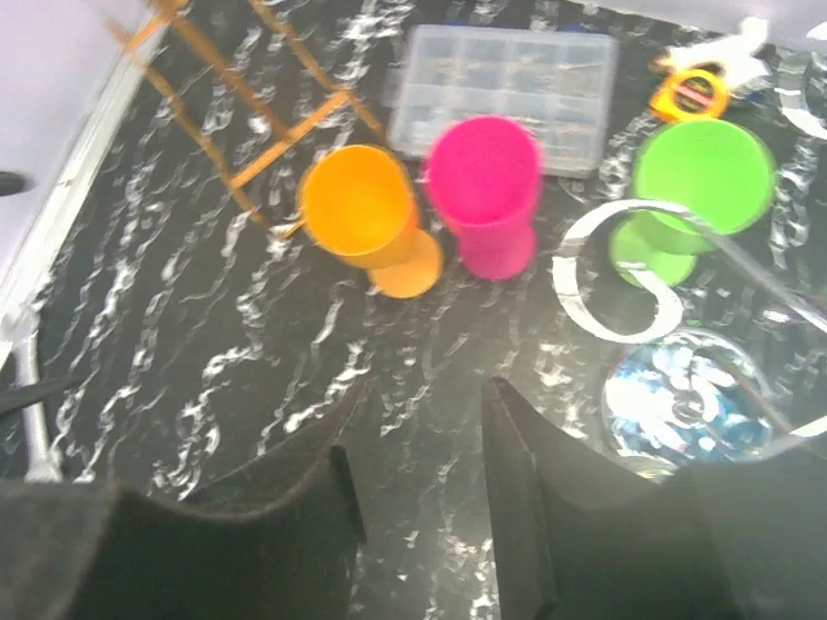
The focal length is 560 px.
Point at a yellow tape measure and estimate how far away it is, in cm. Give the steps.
Position in the image: (693, 96)
Edges: (652, 98), (728, 91)
Apparent size = √((728 − 652)² + (98 − 91)²) = 76 px
Physical size ≈ 6.8 cm
Depth = focal length × physical size / apparent size = 560 × 6.8 / 76 = 50.1 cm
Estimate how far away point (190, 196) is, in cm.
62.7
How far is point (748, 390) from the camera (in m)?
0.471
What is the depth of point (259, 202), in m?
0.611
